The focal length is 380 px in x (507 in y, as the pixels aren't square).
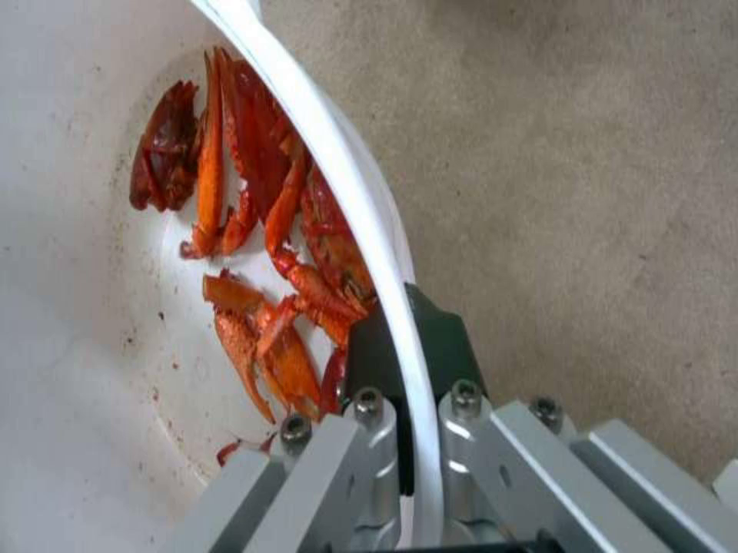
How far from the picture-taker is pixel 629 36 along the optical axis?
23.77 inches

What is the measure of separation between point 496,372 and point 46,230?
68.8 centimetres

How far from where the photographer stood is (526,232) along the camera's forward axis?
2.238 ft

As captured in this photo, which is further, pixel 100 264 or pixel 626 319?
pixel 626 319

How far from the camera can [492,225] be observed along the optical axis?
0.705 m

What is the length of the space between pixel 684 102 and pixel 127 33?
29.39 inches

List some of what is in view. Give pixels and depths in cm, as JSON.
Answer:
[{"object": "container", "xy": [77, 307], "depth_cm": 19.6}]

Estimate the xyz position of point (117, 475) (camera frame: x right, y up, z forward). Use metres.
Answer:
(-0.133, -0.079, 0.198)

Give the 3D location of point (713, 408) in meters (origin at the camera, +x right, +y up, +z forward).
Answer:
(0.558, -0.160, 0.600)

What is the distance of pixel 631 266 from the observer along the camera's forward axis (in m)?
0.623

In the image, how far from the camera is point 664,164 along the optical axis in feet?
1.966

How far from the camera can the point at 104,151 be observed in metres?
0.177

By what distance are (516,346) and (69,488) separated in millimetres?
668

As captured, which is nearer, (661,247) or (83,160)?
(83,160)

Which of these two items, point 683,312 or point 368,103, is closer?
point 683,312

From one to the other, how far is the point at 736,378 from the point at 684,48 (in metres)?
0.398

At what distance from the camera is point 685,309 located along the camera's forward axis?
23.64 inches

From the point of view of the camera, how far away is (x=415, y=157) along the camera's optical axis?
75.6cm
